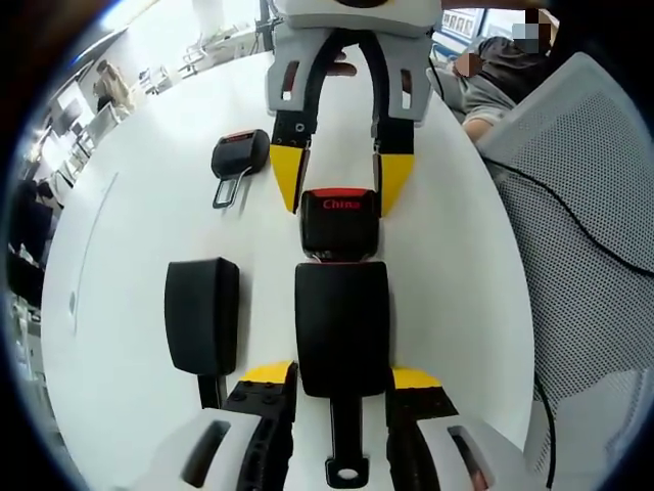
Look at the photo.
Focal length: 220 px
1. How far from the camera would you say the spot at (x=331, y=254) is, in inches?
Roughly 5.3 inches.
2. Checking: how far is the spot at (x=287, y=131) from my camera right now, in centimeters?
Roughly 11.4 centimeters.
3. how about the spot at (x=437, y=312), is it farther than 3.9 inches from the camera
Yes.
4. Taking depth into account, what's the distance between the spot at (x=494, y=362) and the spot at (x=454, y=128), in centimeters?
Roughly 25.8 centimeters.
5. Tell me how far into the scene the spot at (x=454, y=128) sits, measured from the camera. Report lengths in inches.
Roughly 8.0 inches.
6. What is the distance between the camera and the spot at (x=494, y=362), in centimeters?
Roughly 12.0 centimeters.
